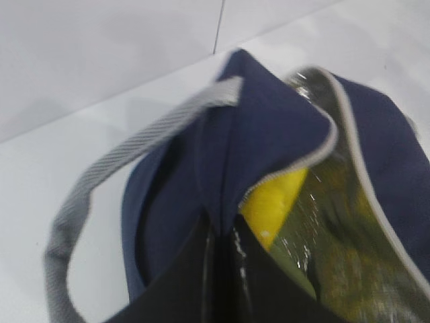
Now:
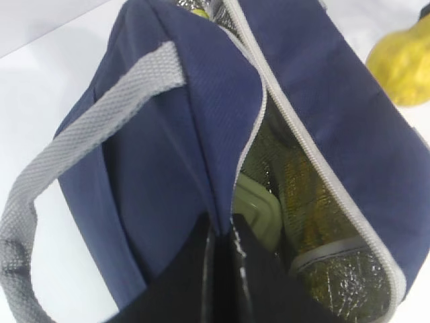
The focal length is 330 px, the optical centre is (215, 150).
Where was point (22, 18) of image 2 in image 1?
[92, 89]
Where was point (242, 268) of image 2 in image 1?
on the gripper
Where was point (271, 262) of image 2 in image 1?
on the gripper
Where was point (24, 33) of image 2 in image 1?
[90, 101]
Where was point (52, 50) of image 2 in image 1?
[111, 117]
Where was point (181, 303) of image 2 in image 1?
on the gripper
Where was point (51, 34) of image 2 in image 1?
[113, 103]
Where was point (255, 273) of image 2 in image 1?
on the gripper
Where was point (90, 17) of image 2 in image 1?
[148, 91]
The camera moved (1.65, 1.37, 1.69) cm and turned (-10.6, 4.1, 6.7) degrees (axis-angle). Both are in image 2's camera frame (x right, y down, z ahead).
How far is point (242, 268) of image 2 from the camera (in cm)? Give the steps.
Match in image 1: it moves with the camera, so can't triangulate
Depth ≈ 8.1 cm
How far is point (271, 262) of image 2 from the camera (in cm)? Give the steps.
Match in image 1: it moves with the camera, so can't triangulate
Depth ≈ 8.5 cm
